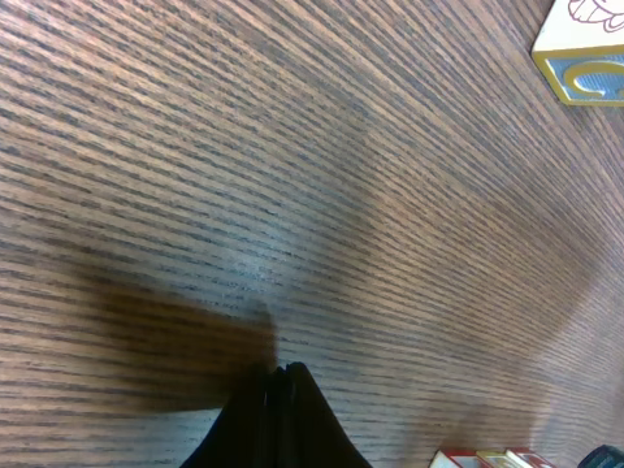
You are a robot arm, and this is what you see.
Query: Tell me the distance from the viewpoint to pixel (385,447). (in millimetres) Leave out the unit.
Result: 137
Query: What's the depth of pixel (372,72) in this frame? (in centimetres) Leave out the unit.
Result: 9.2
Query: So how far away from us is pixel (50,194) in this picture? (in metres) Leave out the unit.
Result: 0.062
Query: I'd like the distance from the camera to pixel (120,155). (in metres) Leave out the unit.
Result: 0.066
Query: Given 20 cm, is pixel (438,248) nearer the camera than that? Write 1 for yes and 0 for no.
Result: 1
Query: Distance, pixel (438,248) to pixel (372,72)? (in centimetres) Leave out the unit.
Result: 5.6
